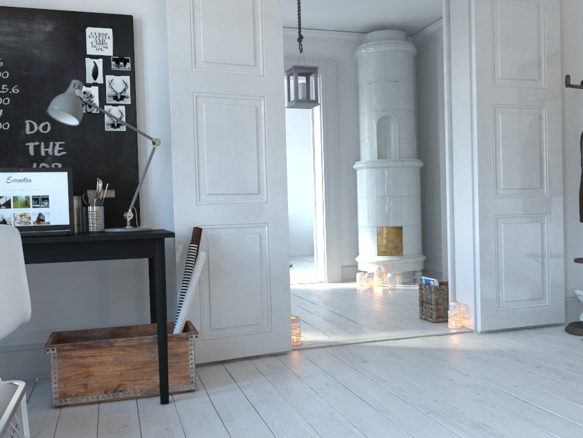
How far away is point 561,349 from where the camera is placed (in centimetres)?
344

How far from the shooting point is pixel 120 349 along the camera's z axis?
2788 millimetres

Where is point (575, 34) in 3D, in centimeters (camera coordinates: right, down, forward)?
(198, -129, 420)

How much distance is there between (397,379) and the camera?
2.96m

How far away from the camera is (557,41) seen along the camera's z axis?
406 cm

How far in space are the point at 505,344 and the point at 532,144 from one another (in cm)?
134

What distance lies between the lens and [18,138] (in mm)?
3169

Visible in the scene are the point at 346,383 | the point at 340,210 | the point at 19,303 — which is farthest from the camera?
the point at 340,210

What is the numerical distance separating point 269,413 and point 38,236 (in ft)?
3.99

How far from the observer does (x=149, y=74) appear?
3403 mm

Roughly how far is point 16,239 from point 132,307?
1343 millimetres

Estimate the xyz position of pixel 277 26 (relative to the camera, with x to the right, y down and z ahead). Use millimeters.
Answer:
(-80, -1102, 3520)

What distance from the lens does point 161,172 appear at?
343 centimetres

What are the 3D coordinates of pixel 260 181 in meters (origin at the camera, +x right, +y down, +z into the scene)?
(-0.17, -0.22, 3.49)

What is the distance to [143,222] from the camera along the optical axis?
11.2 feet

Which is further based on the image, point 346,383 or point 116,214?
point 116,214

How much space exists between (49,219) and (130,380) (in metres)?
0.84

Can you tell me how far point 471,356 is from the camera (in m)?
3.35

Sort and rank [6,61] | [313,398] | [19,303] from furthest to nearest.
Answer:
[6,61], [313,398], [19,303]

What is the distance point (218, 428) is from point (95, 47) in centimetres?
207

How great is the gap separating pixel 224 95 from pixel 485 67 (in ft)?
5.65

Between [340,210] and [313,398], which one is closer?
[313,398]

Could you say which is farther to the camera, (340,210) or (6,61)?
(340,210)
